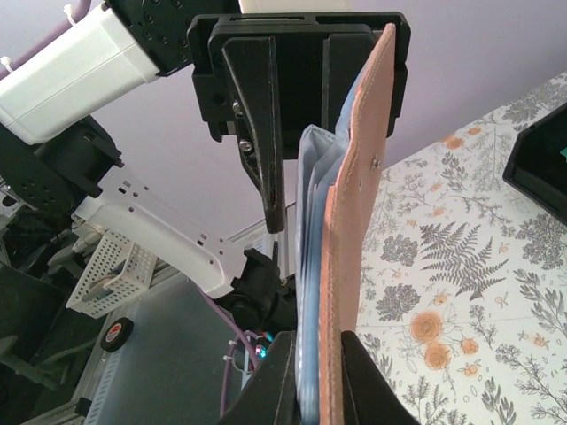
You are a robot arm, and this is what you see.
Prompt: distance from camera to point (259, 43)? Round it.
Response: 15 centimetres

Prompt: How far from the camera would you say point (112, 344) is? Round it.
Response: 84 centimetres

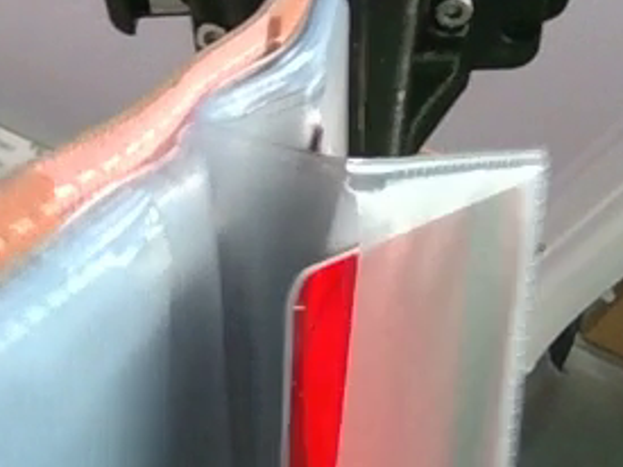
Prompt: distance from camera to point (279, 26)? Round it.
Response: 11 centimetres

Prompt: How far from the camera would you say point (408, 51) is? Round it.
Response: 15 centimetres

